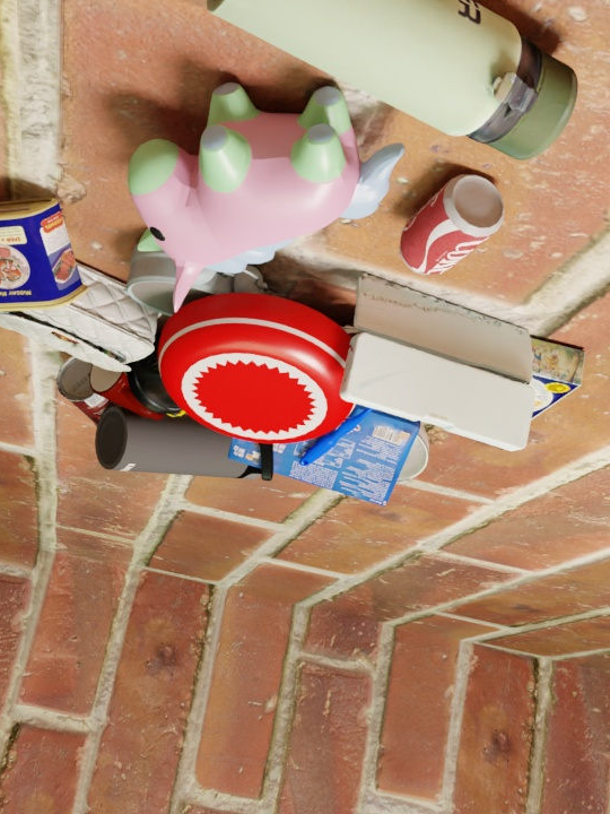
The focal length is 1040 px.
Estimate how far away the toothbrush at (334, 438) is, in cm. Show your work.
Opposite edges: (300, 464), (367, 408)
Physical size across the line of sight: about 9.8 cm
Size in pixels = sqrt((367 - 300)^2 + (464 - 408)^2) = 87 px
Distance = focal length * physical size / size in pixels = 1040 * 9.8 / 87 = 117.1 cm
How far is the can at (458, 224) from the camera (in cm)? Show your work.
Opposite edges: (404, 262), (495, 185)
Physical size across the line of sight: about 9.7 cm
Size in pixels = sqrt((495 - 404)^2 + (262 - 185)^2) = 119 px
Distance = focal length * physical size / size in pixels = 1040 * 9.7 / 119 = 84.8 cm
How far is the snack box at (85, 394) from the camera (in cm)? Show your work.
Opposite edges: (63, 363), (111, 405)
Physical size across the line of sight: about 8.6 cm
Size in pixels = sqrt((111 - 63)^2 + (405 - 363)^2) = 64 px
Distance = focal length * physical size / size in pixels = 1040 * 8.6 / 64 = 139.8 cm
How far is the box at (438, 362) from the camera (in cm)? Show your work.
Opposite edges: (352, 339), (536, 395)
Physical size across the line of sight: about 18.5 cm
Size in pixels = sqrt((536 - 352)^2 + (395 - 339)^2) = 192 px
Distance = focal length * physical size / size in pixels = 1040 * 18.5 / 192 = 100.2 cm
